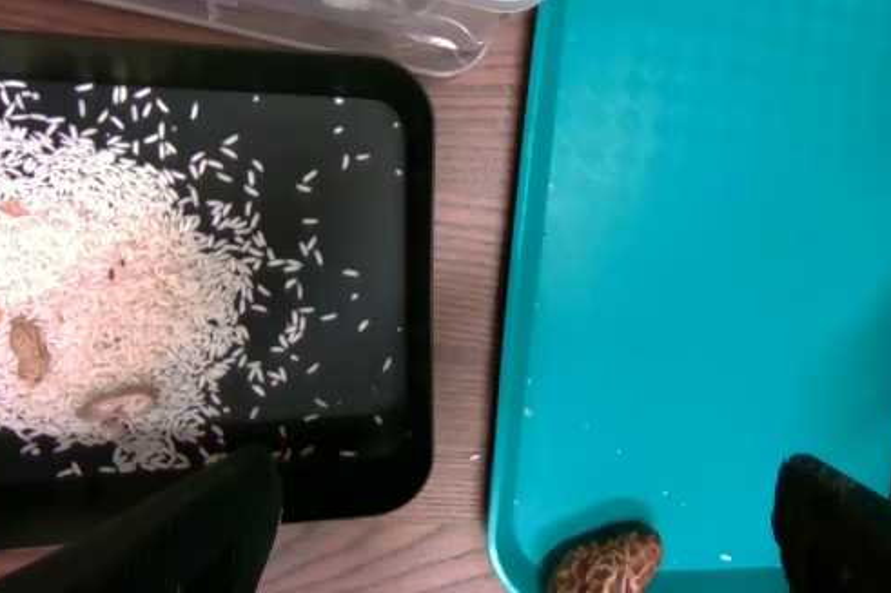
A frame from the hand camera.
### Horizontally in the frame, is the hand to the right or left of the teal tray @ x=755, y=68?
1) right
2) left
2

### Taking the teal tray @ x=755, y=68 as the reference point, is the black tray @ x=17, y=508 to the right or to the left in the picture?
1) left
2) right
1

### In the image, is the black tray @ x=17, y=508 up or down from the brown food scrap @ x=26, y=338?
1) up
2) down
2

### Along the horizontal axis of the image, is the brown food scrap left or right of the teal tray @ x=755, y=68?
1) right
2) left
2

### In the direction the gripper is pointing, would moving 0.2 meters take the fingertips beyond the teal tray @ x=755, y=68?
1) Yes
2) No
2

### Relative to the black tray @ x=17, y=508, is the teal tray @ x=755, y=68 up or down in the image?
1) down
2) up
2

